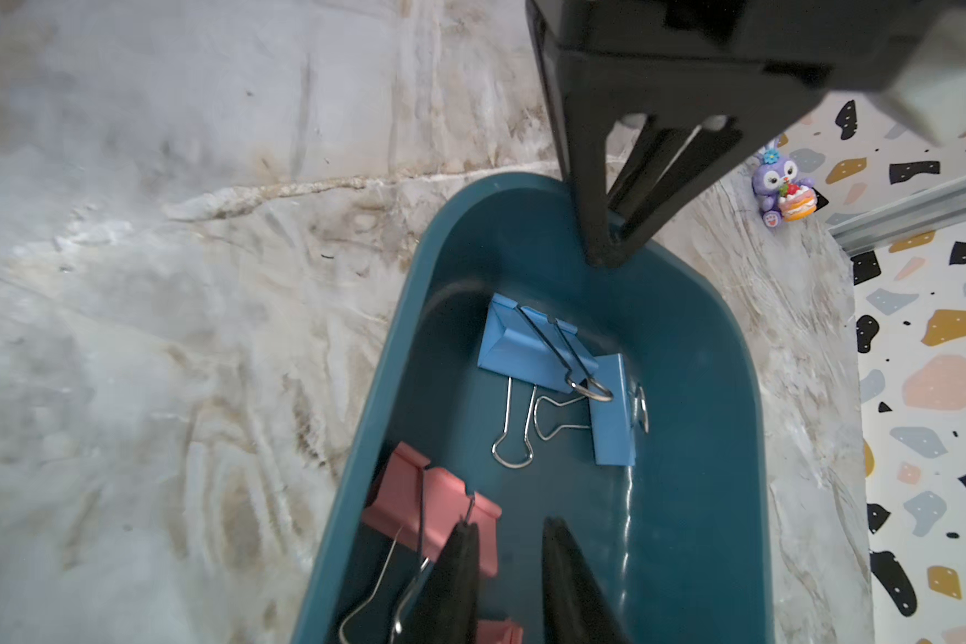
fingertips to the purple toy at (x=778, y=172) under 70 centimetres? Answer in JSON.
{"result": true}

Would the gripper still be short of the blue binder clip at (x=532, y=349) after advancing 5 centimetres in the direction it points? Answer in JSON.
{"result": true}

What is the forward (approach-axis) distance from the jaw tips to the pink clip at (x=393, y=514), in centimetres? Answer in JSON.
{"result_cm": 2.0}

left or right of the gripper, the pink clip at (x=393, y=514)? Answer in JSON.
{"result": "left"}

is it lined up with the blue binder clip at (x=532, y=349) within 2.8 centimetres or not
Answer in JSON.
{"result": true}

